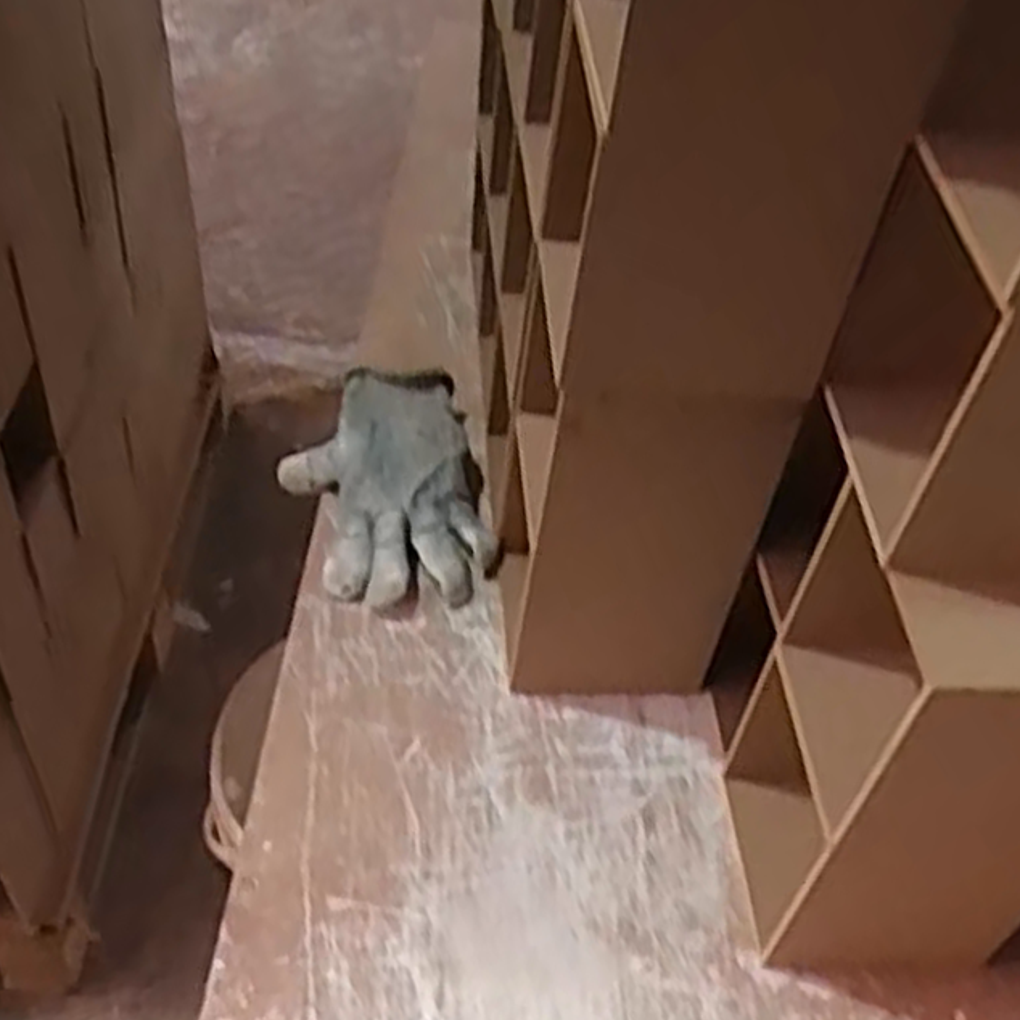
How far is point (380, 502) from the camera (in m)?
0.738
